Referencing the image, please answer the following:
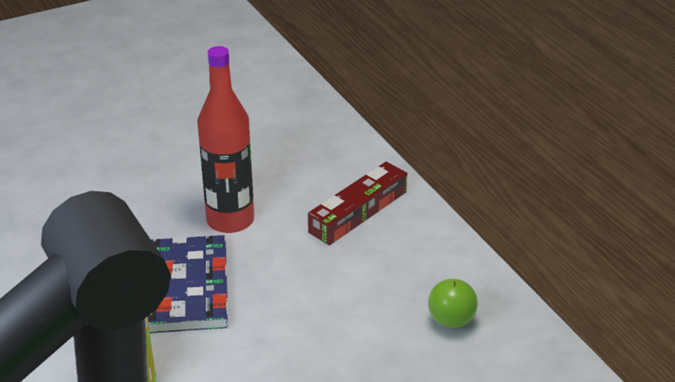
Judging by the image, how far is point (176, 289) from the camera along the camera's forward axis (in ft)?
5.032

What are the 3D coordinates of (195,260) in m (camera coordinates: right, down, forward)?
(-0.209, 0.103, 1.582)

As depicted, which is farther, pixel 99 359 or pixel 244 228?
pixel 244 228

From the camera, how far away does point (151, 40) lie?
2.125 meters

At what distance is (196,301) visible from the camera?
151.4 centimetres

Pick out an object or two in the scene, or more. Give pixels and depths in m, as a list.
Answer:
- bottle (225,151): 1.566 m
- book (193,285): 1.540 m

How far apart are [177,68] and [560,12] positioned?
2.251 m

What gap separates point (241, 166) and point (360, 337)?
0.315 m

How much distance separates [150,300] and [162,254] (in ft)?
2.093

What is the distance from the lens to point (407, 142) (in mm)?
3288

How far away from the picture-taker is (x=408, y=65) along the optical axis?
364.5cm

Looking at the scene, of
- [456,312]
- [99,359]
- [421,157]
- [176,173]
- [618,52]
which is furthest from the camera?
[618,52]

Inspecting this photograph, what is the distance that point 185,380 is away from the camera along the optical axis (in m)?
1.421

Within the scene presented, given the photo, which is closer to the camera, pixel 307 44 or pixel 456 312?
pixel 456 312

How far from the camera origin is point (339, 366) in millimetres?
1443

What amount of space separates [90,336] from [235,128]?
614 mm

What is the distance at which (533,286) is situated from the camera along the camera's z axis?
2781 mm

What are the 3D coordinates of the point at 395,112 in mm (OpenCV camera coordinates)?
(184, -249, 3419)
